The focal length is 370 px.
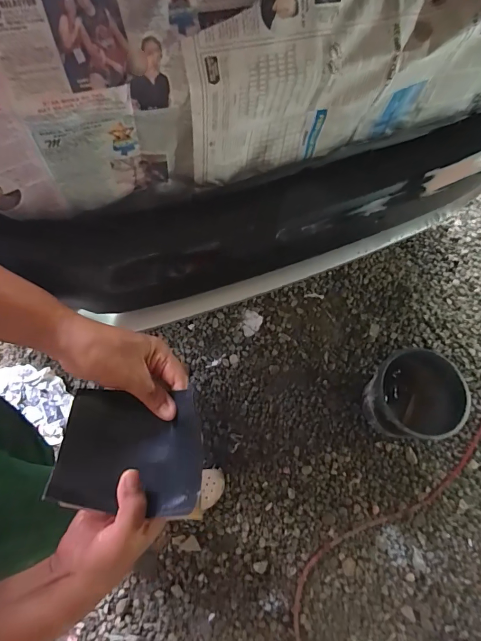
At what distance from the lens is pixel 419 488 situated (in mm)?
1196

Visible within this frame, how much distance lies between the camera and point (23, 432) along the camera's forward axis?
0.80m

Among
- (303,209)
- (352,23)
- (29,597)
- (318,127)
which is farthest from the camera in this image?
(303,209)

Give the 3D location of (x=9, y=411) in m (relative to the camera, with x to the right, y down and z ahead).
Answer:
(-0.487, 0.191, 0.774)

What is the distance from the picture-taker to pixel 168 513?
314mm

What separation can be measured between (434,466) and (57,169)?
1342 mm

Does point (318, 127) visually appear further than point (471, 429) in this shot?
No

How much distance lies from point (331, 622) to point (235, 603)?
0.28m

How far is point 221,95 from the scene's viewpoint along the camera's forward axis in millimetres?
421

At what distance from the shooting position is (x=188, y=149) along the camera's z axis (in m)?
0.49

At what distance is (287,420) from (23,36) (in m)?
1.15

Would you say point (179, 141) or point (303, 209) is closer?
point (179, 141)

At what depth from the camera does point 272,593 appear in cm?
107.7

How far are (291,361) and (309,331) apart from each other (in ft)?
0.46

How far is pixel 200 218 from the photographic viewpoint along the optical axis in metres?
0.57

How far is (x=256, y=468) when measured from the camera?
47.65 inches

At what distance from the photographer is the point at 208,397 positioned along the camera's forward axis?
1284 mm

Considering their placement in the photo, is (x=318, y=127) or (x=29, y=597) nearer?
(x=29, y=597)

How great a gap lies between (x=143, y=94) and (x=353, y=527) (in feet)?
4.11

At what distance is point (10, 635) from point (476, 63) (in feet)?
2.81

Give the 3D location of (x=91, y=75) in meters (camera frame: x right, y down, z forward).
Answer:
(-0.149, -0.245, 0.367)

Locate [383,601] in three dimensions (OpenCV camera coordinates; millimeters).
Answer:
(414, 814, 1072)

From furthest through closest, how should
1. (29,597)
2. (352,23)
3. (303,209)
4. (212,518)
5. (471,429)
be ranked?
(471,429) → (212,518) → (303,209) → (352,23) → (29,597)
